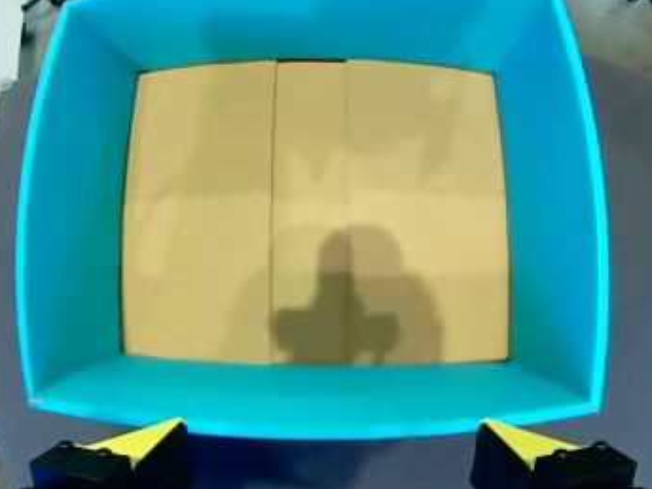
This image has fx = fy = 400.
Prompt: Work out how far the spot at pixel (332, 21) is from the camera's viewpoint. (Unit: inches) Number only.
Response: 11.5

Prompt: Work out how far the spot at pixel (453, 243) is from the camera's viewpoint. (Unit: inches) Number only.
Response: 13.3

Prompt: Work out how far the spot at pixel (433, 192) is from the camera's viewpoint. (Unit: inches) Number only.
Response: 13.4

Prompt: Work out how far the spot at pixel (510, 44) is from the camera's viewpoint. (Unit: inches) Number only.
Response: 11.6

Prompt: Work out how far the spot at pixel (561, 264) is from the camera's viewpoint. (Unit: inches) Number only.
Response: 9.7

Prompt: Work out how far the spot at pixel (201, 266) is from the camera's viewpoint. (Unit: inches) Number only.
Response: 13.3

